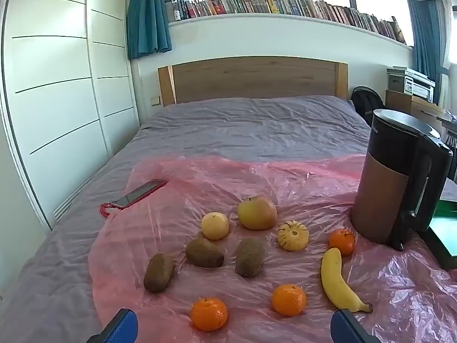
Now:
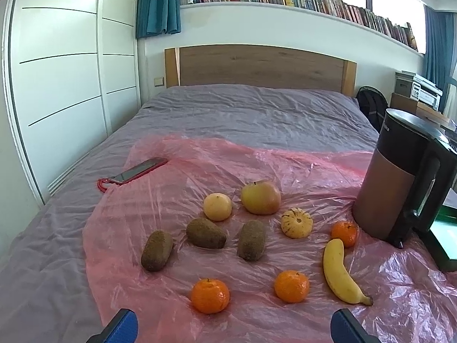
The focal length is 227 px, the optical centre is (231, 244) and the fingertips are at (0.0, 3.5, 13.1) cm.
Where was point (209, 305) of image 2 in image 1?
[207, 323]
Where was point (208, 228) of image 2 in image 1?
[206, 248]
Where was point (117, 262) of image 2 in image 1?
[121, 285]
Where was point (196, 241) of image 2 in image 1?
[195, 261]
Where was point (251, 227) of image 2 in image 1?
[247, 244]
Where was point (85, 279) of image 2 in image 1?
[91, 302]
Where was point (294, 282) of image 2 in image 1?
[290, 296]
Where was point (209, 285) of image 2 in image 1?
[206, 303]
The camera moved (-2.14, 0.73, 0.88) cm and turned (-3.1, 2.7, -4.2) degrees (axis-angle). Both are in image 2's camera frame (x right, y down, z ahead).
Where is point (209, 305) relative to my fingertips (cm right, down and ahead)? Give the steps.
Match in image 1: (207, 323)
Lens distortion: small
With the camera's turn undone = (207, 323) rotated by (3.1, -2.7, 4.2) degrees = (191, 308)
Parallax in x = 191 - 209 = -18 px
Pixels from centre = 191 - 231 = -40 px
Depth = (focal length × move right - pixels from centre × move ahead) / parallax = (227 × (-2.14) - (-40) × 0.88) / (-18) = (-485.78 - (-35.2)) / (-18) = -450.58 / (-18) = 25.0 cm
Right of the camera ≈ -2.6 cm
Down from the camera ≈ 6.9 cm
Offset = (right, down, depth) - fingertips = (-2.6, 6.9, 25.0) - (0.0, 3.5, 13.1) = (-2.6, 3.4, 11.9) cm
Between the fingers? no
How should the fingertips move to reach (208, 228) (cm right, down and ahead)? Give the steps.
Match in image 1: (206, 248)
Lens distortion: small
With the camera's turn undone = (206, 248) rotated by (3.1, -2.7, 4.2) degrees = (195, 233)
Parallax in x = 195 - 208 = -13 px
Pixels from centre = 195 - 231 = -36 px
Depth = (focal length × move right - pixels from centre × move ahead) / parallax = (227 × (-2.14) - (-36) × 0.88) / (-13) = (-485.78 - (-31.68)) / (-13) = -454.1 / (-13) = 34.9 cm
Right of the camera = (x - centre x) × depth / focal length = (208 - 231) × 34.9 / 227 = -3.5 cm
Down from the camera = (y - centre y) × depth / focal length = (228 - 244) × 34.9 / 227 = -2.5 cm
Offset = (right, down, depth) - fingertips = (-3.5, -2.5, 34.9) - (0.0, 3.5, 13.1) = (-3.5, -6.0, 21.8) cm
Between the fingers? no
